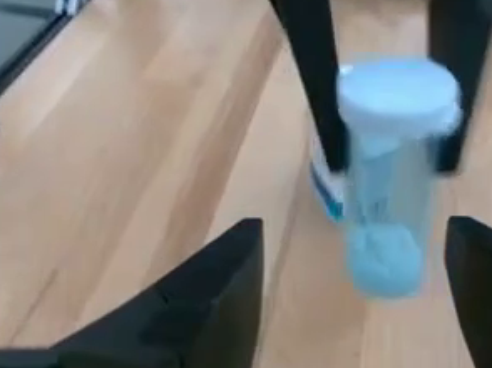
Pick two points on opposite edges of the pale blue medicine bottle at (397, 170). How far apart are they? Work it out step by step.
True size ≈ 6.2 cm
Opposite edges: (395, 297), (400, 59)
Apparent size = √((400 - 395)² + (297 - 59)²) = 238 px
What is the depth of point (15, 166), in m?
0.340
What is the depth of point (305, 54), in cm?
12.8
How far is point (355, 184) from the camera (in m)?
0.130
